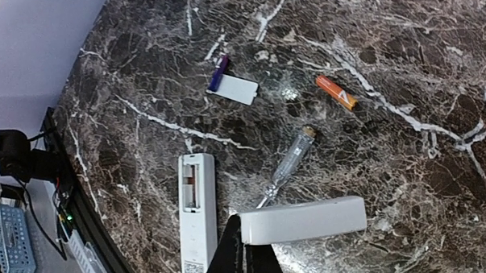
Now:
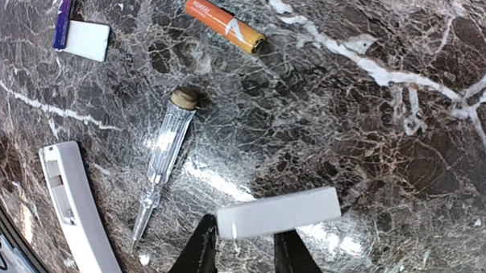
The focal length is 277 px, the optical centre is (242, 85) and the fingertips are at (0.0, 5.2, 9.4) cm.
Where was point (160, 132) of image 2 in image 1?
[289, 150]
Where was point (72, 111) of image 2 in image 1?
[213, 134]
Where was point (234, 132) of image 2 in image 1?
[335, 153]
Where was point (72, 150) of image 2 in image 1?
[210, 160]
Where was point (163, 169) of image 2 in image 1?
[287, 174]
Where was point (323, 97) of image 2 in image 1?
[386, 136]
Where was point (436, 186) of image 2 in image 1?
[447, 190]
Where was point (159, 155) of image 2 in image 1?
[286, 165]
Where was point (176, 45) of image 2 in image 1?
[306, 101]
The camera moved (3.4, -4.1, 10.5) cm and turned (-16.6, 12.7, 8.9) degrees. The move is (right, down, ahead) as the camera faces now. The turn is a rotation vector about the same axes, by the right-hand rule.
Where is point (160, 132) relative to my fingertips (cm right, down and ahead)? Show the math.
Same point in image 1: (289, 150)
Lens distortion: too large to triangulate
Depth by eye ≈ 13.9 cm
Right of the camera ≈ -4.3 cm
Down from the camera ≈ 2.5 cm
Offset = (right, down, depth) − fingertips = (-4.3, 2.5, 13.9) − (0.0, 5.2, 9.4) = (-4.3, -2.7, 4.5) cm
Between the fingers? no
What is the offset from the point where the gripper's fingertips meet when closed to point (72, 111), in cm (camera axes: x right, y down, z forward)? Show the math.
Same point in image 1: (213, 134)
Lens distortion: too large to triangulate
Depth by eye ≈ 18.0 cm
Right of the camera ≈ -12.8 cm
Down from the camera ≈ 2.0 cm
Offset = (right, down, depth) − fingertips = (-12.8, 2.0, 18.0) − (0.0, 5.2, 9.4) = (-12.8, -3.2, 8.6) cm
Between the fingers? no
